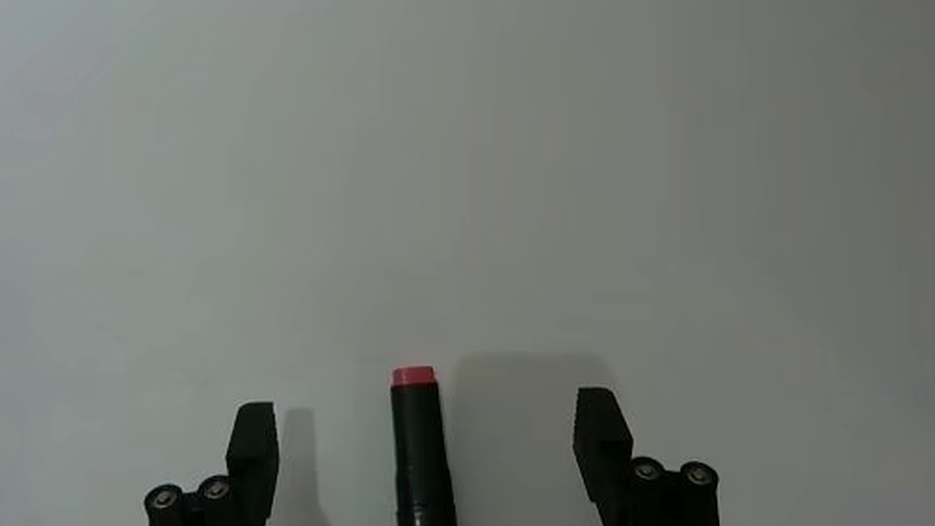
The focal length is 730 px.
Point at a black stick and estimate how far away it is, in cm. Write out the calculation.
Location: (417, 471)
Opposite edges: (396, 471), (448, 466)
Apparent size = √((448 - 396)² + (471 - 466)²) = 52 px
True size ≈ 1.5 cm
Distance from the camera = focal length · true size / apparent size = 730 · 1.5 / 52 = 21.1 cm
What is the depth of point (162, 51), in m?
0.27
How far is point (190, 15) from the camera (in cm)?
27.2
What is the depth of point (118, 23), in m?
0.27
